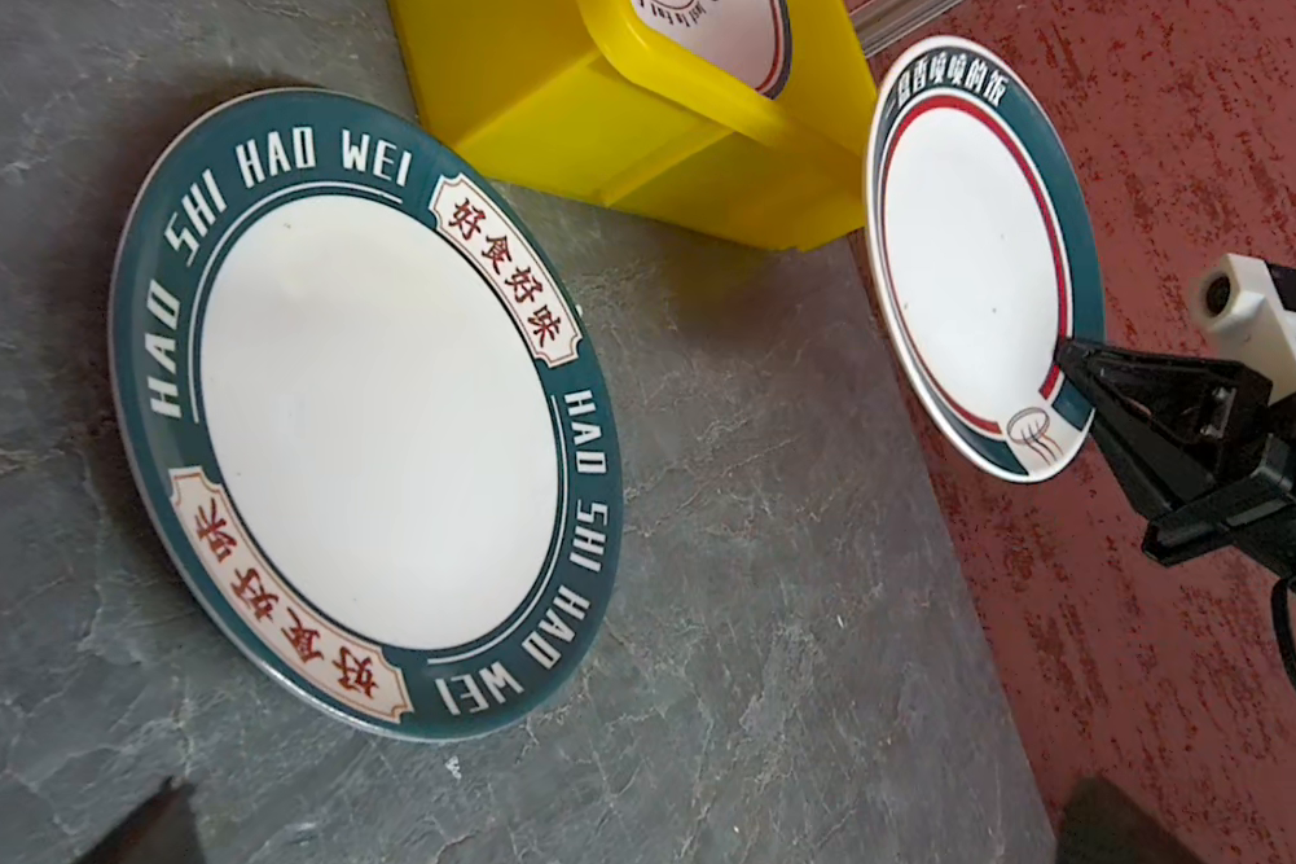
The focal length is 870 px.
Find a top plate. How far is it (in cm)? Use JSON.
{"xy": [980, 238], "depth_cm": 39.3}
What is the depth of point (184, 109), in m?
0.249
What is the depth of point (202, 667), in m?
0.198
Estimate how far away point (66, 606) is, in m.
0.180
